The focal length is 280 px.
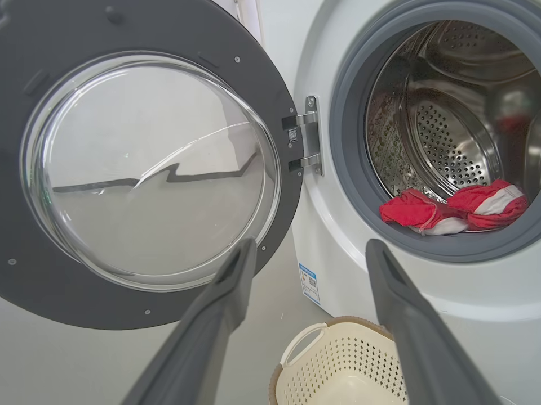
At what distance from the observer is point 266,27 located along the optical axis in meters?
0.461

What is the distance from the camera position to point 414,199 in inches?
16.88

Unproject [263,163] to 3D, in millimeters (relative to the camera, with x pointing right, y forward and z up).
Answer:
(-12, 453, 65)

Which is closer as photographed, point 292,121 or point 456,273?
point 456,273

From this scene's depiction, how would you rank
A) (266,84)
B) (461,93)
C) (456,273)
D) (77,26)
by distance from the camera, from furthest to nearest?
(461,93) → (266,84) → (456,273) → (77,26)

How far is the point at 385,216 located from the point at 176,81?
1.170ft

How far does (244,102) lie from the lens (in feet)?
1.327

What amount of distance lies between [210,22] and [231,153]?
174mm

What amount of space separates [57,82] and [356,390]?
64.5cm

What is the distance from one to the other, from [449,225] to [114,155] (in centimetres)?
46.5

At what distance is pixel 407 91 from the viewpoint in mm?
595

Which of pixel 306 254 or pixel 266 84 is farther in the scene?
pixel 306 254

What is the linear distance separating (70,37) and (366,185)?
43.4cm

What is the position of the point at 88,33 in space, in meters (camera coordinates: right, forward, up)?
(-0.192, 0.302, 0.179)

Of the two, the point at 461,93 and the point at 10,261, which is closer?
the point at 10,261

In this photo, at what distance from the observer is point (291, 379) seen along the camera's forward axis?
0.453 metres

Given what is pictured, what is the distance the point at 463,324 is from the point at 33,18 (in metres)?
0.608

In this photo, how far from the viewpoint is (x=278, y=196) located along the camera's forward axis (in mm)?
478

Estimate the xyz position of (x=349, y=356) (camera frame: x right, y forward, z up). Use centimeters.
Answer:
(15.1, 52.1, -29.8)

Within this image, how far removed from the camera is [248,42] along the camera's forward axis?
1.273ft

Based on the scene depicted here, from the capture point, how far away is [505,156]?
0.535 m

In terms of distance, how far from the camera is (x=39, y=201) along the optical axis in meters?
0.318

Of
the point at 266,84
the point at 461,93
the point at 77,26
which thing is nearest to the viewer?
the point at 77,26
